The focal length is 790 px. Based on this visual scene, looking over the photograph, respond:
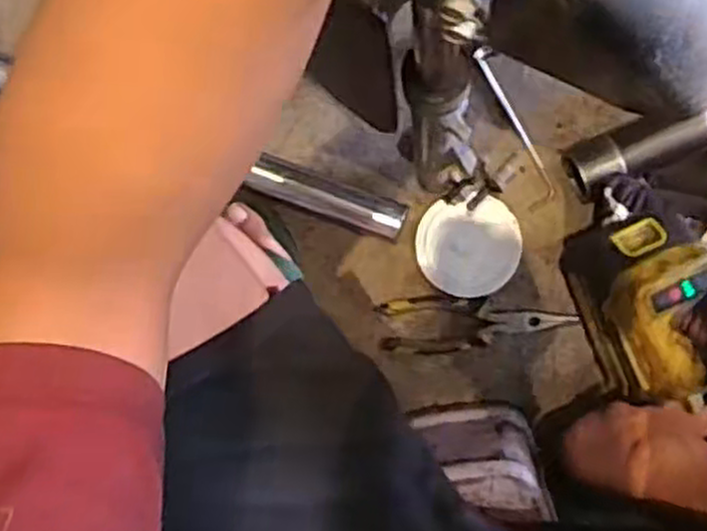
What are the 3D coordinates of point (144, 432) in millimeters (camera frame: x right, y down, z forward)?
(-69, 55, 261)

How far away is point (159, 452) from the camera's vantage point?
274 millimetres

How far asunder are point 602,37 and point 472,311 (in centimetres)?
41.0

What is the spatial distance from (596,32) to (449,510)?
0.313 metres

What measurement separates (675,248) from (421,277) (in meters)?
0.332

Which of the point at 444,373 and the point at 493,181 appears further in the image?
the point at 444,373

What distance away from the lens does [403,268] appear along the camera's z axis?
78.7 cm

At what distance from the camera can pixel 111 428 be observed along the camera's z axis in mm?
251

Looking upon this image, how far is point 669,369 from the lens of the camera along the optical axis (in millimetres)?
457

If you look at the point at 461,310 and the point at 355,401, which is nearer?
the point at 355,401

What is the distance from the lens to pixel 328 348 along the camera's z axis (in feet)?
1.576

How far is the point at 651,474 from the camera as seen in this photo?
0.649 meters

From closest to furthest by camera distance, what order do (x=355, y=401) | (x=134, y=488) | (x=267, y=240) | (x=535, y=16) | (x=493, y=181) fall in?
(x=134, y=488)
(x=535, y=16)
(x=355, y=401)
(x=493, y=181)
(x=267, y=240)

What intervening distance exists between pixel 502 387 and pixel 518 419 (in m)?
0.038

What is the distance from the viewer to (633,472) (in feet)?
2.173

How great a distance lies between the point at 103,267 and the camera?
250 mm

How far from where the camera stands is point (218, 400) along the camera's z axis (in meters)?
0.394

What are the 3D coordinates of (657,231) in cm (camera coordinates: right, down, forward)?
(18.7, -2.1, 48.6)

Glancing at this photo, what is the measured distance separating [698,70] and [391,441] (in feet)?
0.929

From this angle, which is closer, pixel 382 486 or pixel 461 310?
pixel 382 486

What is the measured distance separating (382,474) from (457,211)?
1.110 feet

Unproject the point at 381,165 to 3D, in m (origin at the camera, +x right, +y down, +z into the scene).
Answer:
(0.028, -0.099, 0.787)

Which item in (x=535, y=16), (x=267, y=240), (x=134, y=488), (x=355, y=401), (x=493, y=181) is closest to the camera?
(x=134, y=488)
